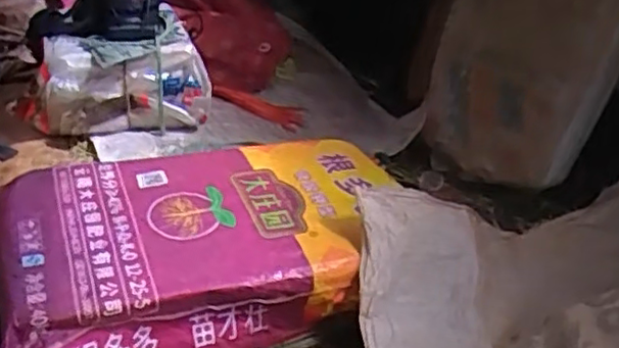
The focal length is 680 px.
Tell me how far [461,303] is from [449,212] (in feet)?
0.508

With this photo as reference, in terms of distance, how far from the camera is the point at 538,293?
1361 mm

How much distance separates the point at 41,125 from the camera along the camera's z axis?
1.497 metres

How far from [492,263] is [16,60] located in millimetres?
1292

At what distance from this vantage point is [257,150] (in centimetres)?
126.2

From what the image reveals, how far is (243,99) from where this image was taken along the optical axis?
5.930 ft

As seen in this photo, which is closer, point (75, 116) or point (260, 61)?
point (75, 116)

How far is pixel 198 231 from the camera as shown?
1.055 meters

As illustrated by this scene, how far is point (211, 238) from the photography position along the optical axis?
1039mm

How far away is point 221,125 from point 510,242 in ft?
2.362

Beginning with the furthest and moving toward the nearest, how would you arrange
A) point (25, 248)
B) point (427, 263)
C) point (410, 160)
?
point (410, 160), point (427, 263), point (25, 248)

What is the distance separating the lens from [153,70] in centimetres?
151.8

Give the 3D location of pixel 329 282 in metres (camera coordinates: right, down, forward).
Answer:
(0.030, 0.164, 1.038)

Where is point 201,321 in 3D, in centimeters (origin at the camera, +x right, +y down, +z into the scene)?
(-16.0, 21.9, 100.2)

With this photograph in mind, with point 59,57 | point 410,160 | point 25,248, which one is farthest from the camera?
point 410,160

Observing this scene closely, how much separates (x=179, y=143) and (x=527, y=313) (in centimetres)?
82.6

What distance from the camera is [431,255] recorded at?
112.6 centimetres

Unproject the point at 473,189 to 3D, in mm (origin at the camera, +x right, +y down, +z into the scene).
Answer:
(409, 39, 1739)

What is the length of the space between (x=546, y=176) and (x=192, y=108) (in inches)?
33.61

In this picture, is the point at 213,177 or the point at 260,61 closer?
the point at 213,177

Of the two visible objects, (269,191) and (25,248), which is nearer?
(25,248)

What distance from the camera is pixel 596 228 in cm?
156.0

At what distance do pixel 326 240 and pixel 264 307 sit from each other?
0.476ft
